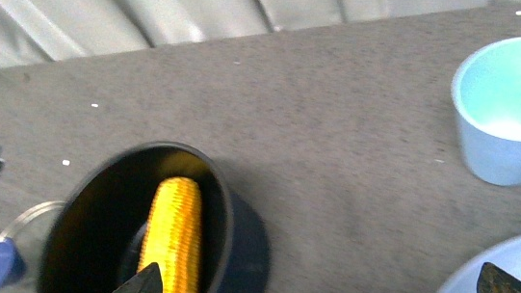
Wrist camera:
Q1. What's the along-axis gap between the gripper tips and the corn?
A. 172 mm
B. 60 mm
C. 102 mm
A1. A

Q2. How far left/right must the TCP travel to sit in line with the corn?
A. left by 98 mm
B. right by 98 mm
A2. A

